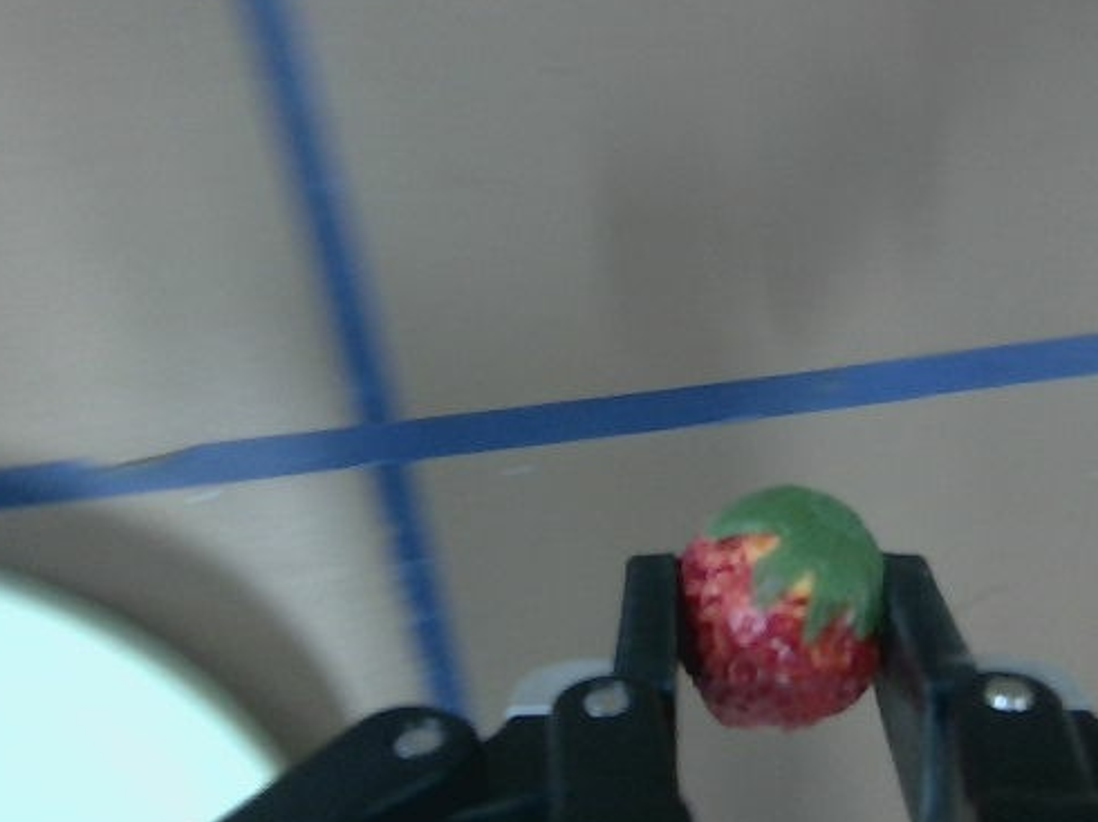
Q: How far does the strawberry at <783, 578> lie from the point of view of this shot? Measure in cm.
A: approx. 13.2 centimetres
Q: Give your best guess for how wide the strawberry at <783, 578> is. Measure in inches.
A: approx. 1.0 inches
